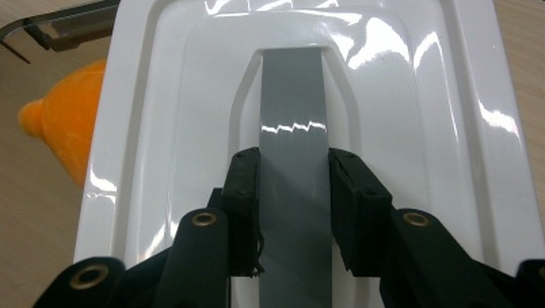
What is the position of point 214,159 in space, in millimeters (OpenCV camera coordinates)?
(-32, 3, 162)

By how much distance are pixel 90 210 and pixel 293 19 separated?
0.153m

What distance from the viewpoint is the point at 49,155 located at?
31.1 cm

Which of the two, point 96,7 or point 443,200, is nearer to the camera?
point 443,200

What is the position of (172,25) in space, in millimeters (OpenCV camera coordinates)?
(-64, -83, 186)

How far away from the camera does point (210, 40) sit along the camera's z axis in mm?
181

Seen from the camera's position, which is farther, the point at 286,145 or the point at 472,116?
the point at 472,116

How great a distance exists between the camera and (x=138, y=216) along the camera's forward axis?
152 millimetres

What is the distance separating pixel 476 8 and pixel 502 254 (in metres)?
0.131

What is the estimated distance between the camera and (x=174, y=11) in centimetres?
18.9

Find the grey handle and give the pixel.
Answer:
(290,111)

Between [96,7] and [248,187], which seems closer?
[248,187]

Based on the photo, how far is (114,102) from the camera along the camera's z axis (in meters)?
0.165

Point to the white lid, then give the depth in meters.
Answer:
(186, 125), 0.168 meters

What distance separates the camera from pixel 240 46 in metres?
0.177

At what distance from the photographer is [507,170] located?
121 mm

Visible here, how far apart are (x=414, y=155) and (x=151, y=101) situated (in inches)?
5.82

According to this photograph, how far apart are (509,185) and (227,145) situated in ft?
0.423

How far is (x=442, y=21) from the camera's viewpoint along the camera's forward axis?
16.9cm

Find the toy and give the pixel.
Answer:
(65,118)
